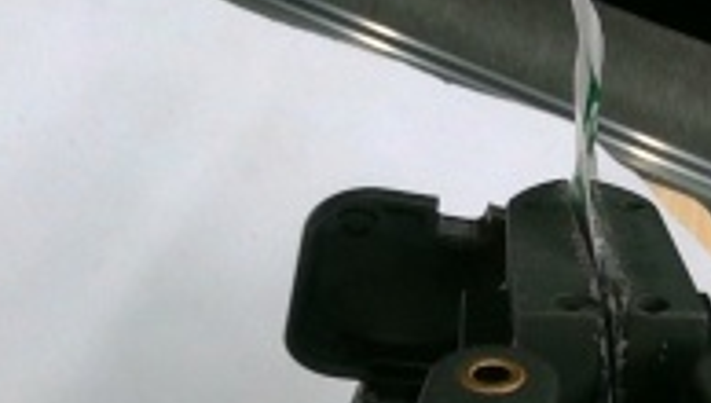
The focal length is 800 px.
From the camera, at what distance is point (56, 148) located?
0.388 m

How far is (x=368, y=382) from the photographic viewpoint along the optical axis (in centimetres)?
23.3

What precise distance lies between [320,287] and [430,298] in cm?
2.7

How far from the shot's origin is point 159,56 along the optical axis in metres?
0.432

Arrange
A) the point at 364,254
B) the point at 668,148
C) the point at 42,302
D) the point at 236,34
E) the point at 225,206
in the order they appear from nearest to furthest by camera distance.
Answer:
the point at 364,254 → the point at 42,302 → the point at 225,206 → the point at 236,34 → the point at 668,148

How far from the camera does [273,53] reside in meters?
0.448

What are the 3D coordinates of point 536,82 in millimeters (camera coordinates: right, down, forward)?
(358, -235, 1528)

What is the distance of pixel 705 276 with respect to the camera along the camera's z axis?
0.394m

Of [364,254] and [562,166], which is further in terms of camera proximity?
[562,166]

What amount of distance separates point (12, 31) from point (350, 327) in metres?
0.298

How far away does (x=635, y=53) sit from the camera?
1646 mm

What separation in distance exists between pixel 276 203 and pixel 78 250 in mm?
85

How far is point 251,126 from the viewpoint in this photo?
414 millimetres

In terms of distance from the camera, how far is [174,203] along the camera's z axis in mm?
379

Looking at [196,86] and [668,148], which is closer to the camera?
[196,86]

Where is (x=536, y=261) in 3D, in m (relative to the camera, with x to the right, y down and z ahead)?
(0.022, 0.007, 0.095)

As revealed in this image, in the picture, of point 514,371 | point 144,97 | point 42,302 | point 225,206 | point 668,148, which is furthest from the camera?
point 668,148

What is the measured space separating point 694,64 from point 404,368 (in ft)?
5.431

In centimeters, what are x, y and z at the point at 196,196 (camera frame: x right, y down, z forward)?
(-7.1, -0.3, 38.3)

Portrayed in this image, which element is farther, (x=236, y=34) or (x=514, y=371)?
(x=236, y=34)

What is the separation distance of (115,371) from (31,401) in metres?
0.029

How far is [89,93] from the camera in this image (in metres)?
0.409

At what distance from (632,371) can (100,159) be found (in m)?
0.341
